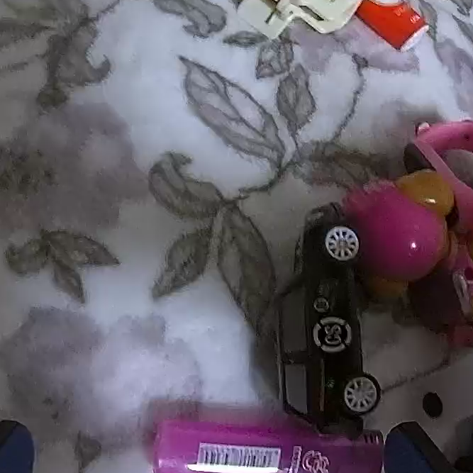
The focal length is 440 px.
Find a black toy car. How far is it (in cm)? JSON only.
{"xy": [326, 385], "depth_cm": 11.8}
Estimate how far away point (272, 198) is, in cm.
15.3
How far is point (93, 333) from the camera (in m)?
0.133
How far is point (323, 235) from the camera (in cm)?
12.3
